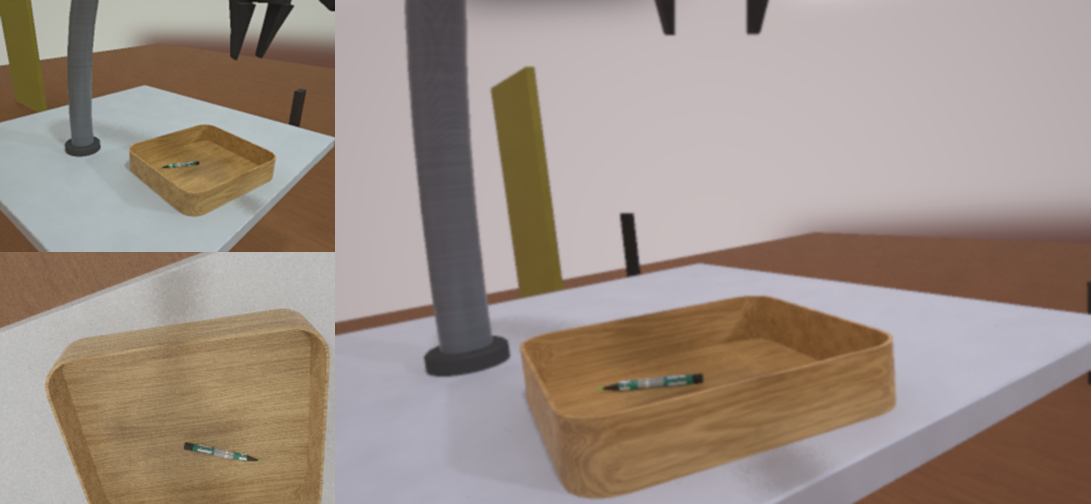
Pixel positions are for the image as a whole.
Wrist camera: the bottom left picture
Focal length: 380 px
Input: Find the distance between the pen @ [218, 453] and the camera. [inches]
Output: Looks like 17.1 inches.
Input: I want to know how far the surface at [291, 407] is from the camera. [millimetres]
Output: Around 414 millimetres.
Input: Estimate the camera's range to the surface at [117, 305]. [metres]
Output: The depth is 0.375 metres.
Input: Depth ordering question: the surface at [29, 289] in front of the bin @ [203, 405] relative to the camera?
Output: No.
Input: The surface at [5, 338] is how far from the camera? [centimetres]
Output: 39.4 centimetres.
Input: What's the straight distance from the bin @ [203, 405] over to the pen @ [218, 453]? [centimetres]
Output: 6.3 centimetres or so.
